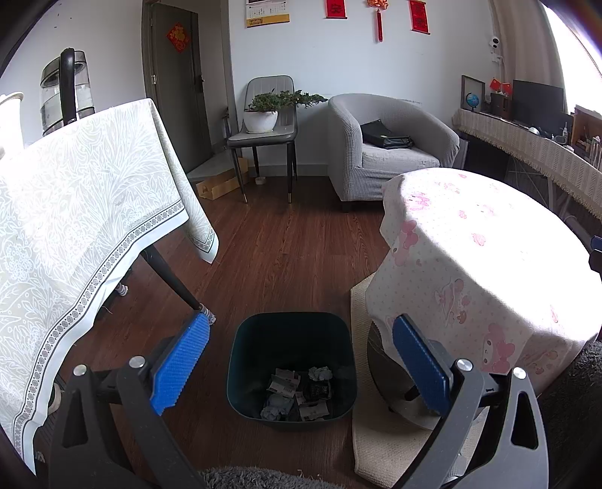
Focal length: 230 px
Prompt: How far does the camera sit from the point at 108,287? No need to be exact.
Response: 11 inches

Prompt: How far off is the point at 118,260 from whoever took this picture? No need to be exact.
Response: 12 inches

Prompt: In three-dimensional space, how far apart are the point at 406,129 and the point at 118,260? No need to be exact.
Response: 63 inches

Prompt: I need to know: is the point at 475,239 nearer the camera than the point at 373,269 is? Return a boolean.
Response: true

